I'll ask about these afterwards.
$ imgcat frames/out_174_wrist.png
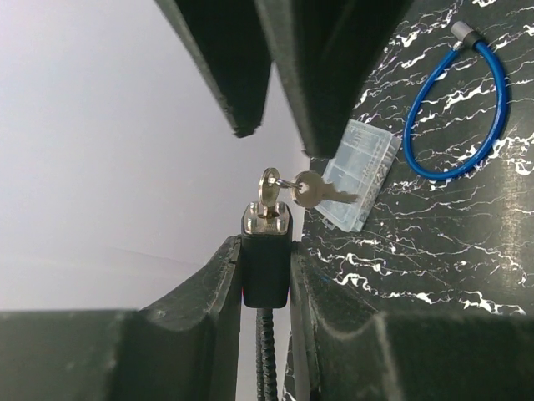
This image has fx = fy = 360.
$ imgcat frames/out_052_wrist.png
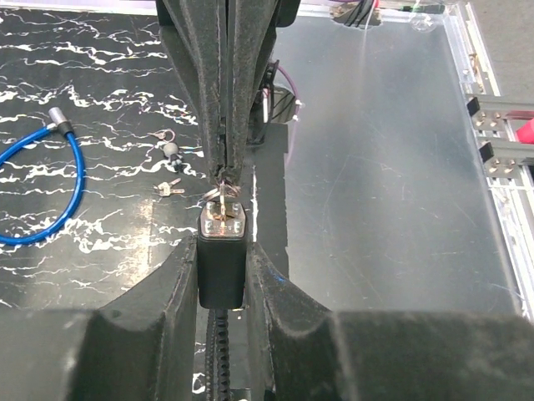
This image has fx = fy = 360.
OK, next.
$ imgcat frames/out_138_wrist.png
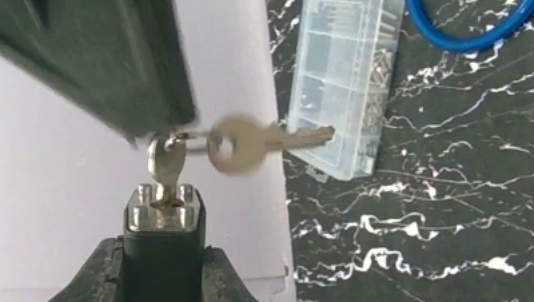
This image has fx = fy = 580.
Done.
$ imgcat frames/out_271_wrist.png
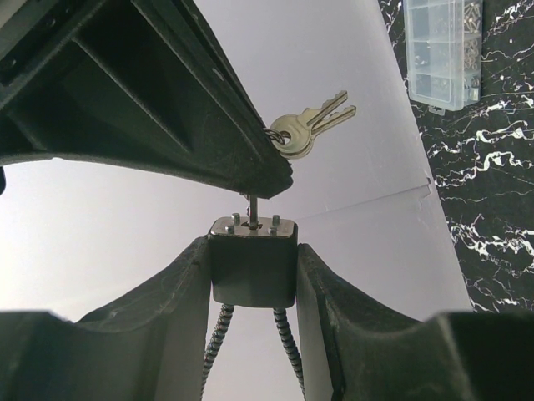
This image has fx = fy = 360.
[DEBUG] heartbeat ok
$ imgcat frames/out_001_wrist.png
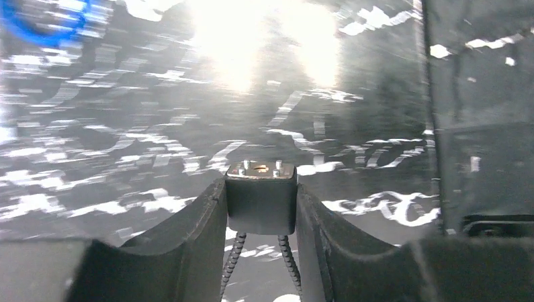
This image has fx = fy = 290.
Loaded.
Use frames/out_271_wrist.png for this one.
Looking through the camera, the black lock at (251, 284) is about 13.5 cm away.
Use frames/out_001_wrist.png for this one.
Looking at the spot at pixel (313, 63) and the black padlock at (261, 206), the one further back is the spot at pixel (313, 63).
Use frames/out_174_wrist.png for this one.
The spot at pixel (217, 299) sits 8.7 cm from the camera.
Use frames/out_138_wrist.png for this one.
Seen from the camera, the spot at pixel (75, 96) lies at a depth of 11.6 cm.
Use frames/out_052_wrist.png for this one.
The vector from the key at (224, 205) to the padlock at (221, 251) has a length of 1.7 cm.
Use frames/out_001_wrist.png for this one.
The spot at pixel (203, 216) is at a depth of 9.5 cm.
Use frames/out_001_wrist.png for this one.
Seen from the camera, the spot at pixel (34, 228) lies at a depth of 45.5 cm.
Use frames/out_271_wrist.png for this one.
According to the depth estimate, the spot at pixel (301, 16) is 78.2 cm from the camera.
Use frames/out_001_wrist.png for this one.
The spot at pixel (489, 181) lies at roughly 19.0 cm from the camera.
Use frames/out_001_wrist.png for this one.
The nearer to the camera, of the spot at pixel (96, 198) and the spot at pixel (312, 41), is the spot at pixel (312, 41).
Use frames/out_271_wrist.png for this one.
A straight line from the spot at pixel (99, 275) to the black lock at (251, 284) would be 69.1 cm long.
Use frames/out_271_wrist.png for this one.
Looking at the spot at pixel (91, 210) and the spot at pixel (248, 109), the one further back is the spot at pixel (91, 210).
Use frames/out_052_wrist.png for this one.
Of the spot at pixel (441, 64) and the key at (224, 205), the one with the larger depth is the spot at pixel (441, 64).
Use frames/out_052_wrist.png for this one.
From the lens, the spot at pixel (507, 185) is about 73.1 cm away.
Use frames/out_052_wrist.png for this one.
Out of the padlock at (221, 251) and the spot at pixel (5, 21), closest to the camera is the padlock at (221, 251).
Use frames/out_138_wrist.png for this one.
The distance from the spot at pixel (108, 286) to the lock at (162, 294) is 2.0 cm.
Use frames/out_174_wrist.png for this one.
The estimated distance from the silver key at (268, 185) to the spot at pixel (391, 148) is 57.4 cm.
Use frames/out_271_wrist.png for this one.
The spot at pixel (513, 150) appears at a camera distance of 51.8 cm.
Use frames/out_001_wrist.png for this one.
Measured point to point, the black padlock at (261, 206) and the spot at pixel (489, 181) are 16.0 cm apart.
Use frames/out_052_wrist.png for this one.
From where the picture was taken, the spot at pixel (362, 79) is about 78.5 cm away.
